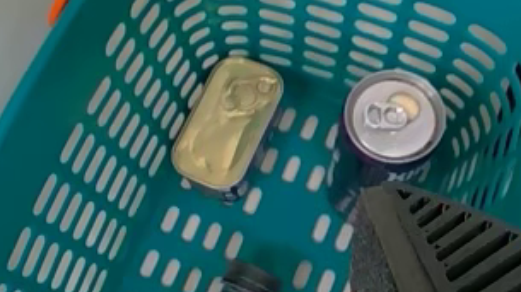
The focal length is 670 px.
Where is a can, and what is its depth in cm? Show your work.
Pixel: (393, 120)
Edge pixels: (339, 131), (427, 160)
Size in pixels = √((427 − 339)² + (160 − 131)²) = 93 px
Physical size ≈ 4.9 cm
Distance from the camera = focal length × physical size ÷ size in pixels = 670 × 4.9 ÷ 93 = 35.3 cm
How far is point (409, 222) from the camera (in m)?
0.105
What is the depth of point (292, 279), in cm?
49.5
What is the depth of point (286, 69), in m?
0.529
